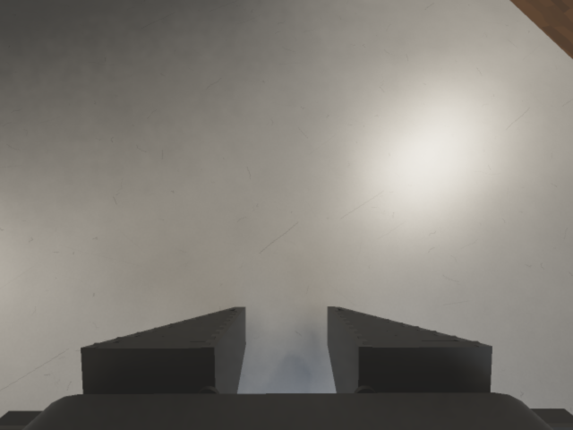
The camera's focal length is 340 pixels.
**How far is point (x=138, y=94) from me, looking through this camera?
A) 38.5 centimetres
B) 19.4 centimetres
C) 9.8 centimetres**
B

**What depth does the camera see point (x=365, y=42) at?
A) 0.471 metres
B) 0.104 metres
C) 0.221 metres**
C

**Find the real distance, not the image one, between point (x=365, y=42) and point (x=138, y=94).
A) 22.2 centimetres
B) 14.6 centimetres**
B

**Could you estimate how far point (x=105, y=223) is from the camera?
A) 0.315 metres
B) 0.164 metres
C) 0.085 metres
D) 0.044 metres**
B

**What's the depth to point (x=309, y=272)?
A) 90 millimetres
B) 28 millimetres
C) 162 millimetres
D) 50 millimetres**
C

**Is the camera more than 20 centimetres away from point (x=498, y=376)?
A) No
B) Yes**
A

